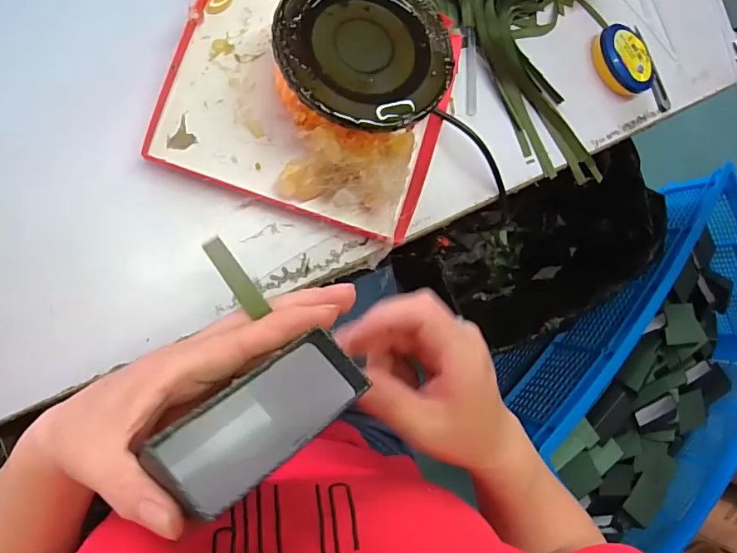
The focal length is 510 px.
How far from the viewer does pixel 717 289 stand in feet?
3.61

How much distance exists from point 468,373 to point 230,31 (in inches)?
11.31

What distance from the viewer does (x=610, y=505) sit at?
884 mm

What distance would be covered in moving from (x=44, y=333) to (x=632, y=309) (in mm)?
863

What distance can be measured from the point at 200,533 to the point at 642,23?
658 mm

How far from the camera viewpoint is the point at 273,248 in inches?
13.94

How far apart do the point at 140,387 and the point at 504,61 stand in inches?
14.93

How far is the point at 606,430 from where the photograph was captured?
839 millimetres

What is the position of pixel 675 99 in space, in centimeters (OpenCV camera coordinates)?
(37.0, -20.1, 49.2)

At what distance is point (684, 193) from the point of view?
0.96 metres

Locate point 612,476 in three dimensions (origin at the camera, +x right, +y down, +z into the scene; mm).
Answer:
(518, 389, 897)

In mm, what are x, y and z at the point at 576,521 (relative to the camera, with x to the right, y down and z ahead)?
(165, 176, 328)

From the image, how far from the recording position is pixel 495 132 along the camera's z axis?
0.41 metres

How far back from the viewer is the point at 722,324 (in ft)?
3.73

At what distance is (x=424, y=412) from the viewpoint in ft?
0.86

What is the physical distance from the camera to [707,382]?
101.2 centimetres
